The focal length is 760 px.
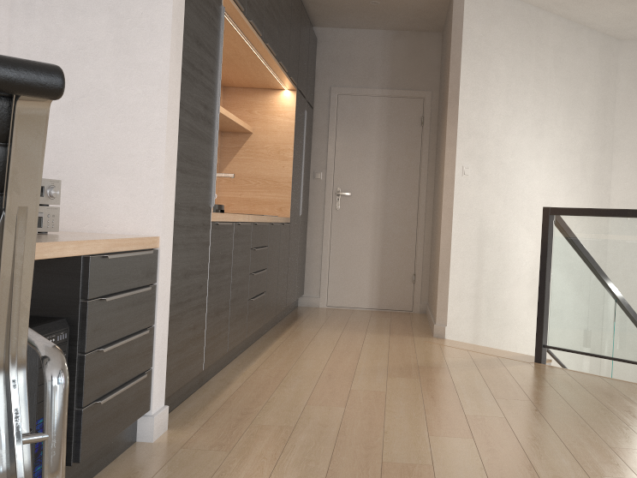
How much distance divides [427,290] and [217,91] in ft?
13.7

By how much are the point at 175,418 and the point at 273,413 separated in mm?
417

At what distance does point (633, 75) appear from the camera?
702cm

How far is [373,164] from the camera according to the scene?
7282mm

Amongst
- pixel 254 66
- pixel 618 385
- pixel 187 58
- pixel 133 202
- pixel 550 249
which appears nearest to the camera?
pixel 133 202

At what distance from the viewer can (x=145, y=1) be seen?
2.79 meters

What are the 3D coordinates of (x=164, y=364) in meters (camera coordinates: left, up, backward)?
(0.58, -0.48, -2.94)

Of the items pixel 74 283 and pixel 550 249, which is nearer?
pixel 74 283

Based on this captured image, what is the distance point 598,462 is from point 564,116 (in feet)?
14.2

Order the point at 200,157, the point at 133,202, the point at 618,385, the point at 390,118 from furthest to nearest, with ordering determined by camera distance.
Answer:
the point at 390,118
the point at 618,385
the point at 200,157
the point at 133,202

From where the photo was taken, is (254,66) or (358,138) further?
(358,138)

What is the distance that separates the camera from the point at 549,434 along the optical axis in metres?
3.11

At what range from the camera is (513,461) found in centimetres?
274

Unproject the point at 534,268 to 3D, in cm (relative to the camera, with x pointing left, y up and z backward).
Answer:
(-183, -25, -634)

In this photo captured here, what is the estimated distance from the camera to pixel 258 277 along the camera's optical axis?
192 inches

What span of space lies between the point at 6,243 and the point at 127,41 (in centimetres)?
208

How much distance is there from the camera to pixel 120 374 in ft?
8.16

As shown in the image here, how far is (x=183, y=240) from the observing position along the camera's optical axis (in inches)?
123

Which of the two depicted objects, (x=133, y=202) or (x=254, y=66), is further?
(x=254, y=66)

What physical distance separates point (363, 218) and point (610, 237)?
124 inches

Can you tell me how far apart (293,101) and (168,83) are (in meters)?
3.39

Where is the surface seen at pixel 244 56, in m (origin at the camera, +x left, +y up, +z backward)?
(0.48, 1.19, -4.97)

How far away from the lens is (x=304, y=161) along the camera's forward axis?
6.73m
